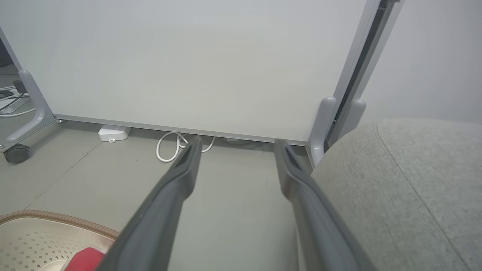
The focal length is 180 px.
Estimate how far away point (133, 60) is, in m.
0.504
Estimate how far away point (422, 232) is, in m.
0.122
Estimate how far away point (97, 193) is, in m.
0.498
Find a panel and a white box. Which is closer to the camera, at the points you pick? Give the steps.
Panel: at (188, 64), depth ≈ 49.2 cm
White box: at (113, 132), depth ≈ 66.6 cm
Depths: 49.2 < 66.6
Closer: panel
